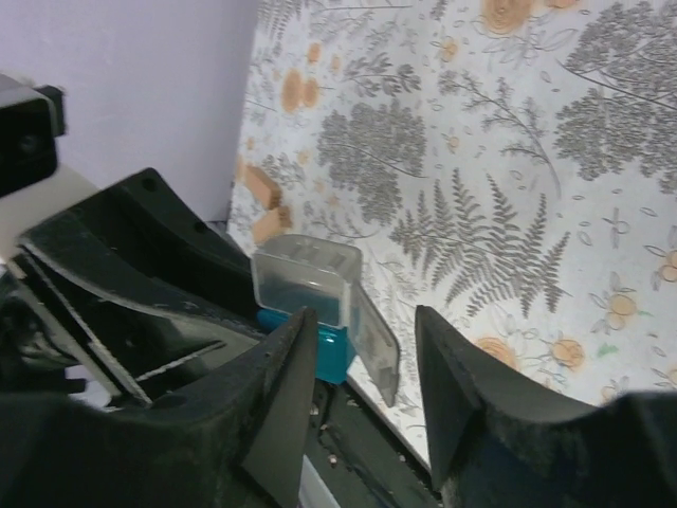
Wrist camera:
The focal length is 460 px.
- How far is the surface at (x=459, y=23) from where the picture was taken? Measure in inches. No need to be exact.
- 12 inches
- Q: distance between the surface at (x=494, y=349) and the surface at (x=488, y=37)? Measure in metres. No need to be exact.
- 0.21 metres
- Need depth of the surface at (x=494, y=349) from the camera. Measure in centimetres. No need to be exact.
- 30 centimetres
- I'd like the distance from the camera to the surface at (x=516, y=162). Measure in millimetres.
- 282 millimetres
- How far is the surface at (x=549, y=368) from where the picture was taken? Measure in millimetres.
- 270 millimetres
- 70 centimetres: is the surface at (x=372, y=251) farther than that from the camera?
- No
